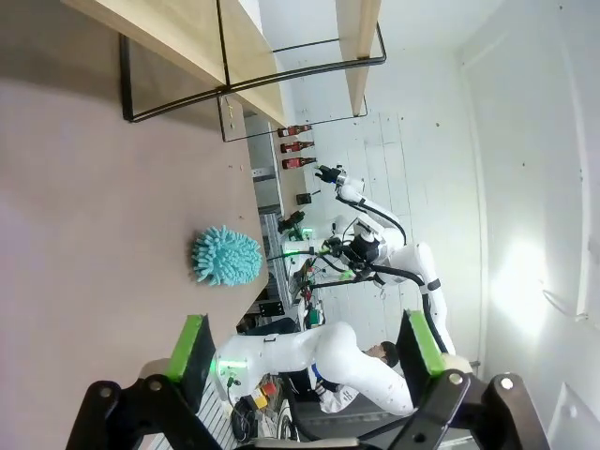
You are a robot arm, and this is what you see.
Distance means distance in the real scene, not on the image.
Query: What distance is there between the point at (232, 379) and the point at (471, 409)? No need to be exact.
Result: about 912mm
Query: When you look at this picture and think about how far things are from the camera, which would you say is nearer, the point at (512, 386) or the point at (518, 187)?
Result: the point at (512, 386)
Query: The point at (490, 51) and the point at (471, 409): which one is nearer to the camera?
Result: the point at (471, 409)
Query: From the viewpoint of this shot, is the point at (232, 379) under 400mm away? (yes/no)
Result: no
